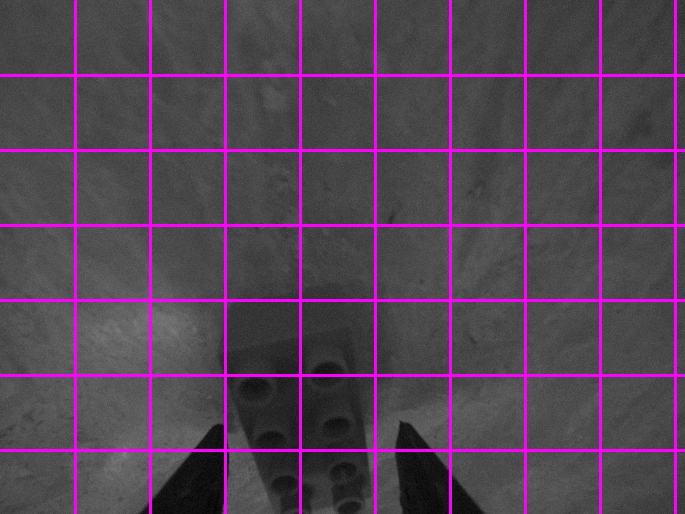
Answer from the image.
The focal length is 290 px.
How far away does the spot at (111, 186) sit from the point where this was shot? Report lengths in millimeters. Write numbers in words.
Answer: sixty-two millimetres
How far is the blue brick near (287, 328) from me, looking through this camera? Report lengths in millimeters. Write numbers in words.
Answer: sixty-seven millimetres
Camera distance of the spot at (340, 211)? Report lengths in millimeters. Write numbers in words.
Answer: seventy-six millimetres
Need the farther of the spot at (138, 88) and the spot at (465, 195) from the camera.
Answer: the spot at (465, 195)
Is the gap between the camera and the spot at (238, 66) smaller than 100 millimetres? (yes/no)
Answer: yes
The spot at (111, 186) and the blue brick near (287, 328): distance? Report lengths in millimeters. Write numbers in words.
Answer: fifty-two millimetres
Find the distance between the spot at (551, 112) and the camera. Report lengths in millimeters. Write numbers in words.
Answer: seventy-nine millimetres
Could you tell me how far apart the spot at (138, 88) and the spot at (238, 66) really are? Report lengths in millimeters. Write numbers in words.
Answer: twenty-two millimetres
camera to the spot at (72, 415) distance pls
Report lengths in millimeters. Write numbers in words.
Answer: eighty millimetres
